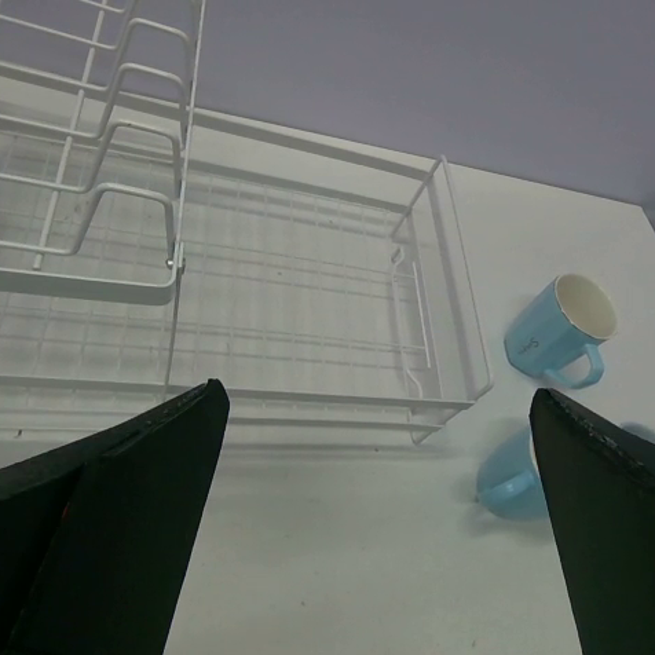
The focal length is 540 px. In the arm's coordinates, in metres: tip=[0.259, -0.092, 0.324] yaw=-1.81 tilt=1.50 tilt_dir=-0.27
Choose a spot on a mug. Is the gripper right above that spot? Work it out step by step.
Mug: pixel (563, 326)
Going straight down, the gripper lands at: (205, 585)
Error right in the picture: about 0.281 m
Error up in the picture: about 0.246 m
Picture right, in the arm's axes = (cos(yaw), sin(yaw)) = (cos(-1.81), sin(-1.81)) = (-0.237, -0.972)
Picture up, in the arm's axes = (-sin(yaw), cos(yaw)) = (0.972, -0.237)
Move = error right * picture right + error up * picture up = 0.281 * (-0.237, -0.972) + 0.246 * (0.972, -0.237) = (0.173, -0.331) m
Target = tip + move = (0.259, -0.092) + (0.173, -0.331) = (0.432, -0.423) m
Length of the move = sqrt(0.173^2 + (-0.331)^2) = 0.373 m
Lined up (within 0.02 m)? 0.373 >= 0.02, so no
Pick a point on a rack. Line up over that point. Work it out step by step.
Rack: pixel (315, 292)
Going straight down, the gripper lands at: (205, 585)
Error right in the picture: about 0.051 m
Error up in the picture: about 0.284 m
Picture right, in the arm's axes = (cos(yaw), sin(yaw)) = (cos(-1.81), sin(-1.81)) = (-0.237, -0.972)
Picture up, in the arm's axes = (-sin(yaw), cos(yaw)) = (0.972, -0.237)
Move = error right * picture right + error up * picture up = 0.051 * (-0.237, -0.972) + 0.284 * (0.972, -0.237) = (0.264, -0.117) m
Target = tip + move = (0.259, -0.092) + (0.264, -0.117) = (0.523, -0.209) m
Length of the move = sqrt(0.264^2 + (-0.117)^2) = 0.289 m
Lined up to begin with (within 0.02 m)? 0.289 >= 0.02, so no
